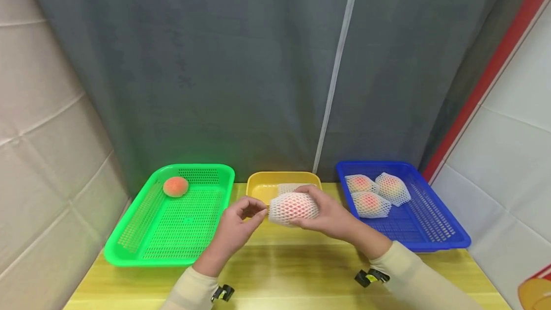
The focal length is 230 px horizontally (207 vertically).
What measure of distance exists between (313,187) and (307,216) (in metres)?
0.068

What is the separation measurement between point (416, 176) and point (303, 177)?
363 mm

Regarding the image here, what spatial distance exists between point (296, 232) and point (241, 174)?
297 millimetres

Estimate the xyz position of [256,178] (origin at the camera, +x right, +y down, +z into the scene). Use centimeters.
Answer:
(-6.3, 8.7, 76.5)

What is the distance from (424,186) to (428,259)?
227 mm

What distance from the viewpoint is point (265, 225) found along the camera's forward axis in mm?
680

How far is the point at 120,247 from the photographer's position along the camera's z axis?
0.563 metres

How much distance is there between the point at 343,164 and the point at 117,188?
746 millimetres

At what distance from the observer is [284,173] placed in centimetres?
76.3

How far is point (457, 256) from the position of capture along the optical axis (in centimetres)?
60.7

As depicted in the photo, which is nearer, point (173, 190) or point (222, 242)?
point (222, 242)

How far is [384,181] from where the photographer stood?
29.33 inches

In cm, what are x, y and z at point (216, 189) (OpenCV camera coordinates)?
(-20.7, 13.7, 81.3)

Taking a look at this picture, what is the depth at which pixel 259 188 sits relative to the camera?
2.594 feet

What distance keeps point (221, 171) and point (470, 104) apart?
2.594 ft

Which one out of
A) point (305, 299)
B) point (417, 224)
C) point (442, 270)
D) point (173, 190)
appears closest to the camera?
point (305, 299)

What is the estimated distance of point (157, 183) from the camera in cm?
74.3

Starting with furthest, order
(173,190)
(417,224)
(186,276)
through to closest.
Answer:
(173,190) > (417,224) > (186,276)

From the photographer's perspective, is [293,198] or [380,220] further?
[380,220]

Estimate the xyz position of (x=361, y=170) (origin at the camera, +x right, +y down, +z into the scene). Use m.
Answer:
(0.288, 0.057, 0.761)

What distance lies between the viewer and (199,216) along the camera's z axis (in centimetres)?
71.9

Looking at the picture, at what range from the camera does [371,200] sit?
0.670 metres

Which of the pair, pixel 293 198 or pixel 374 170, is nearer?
pixel 293 198
